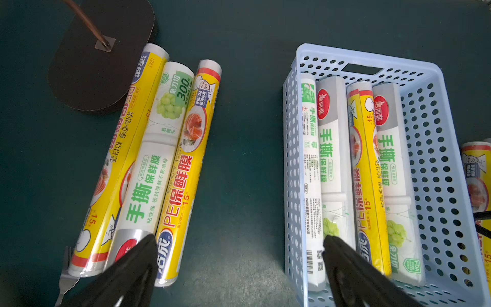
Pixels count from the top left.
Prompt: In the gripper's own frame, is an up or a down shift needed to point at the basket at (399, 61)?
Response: up

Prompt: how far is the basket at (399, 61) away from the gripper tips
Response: roughly 0.358 metres

